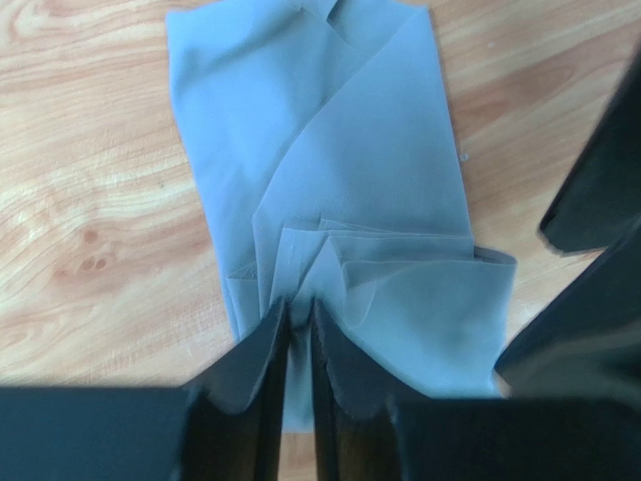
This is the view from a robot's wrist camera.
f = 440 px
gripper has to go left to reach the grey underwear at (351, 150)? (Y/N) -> N.
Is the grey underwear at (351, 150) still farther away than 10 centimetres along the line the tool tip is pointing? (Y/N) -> N.
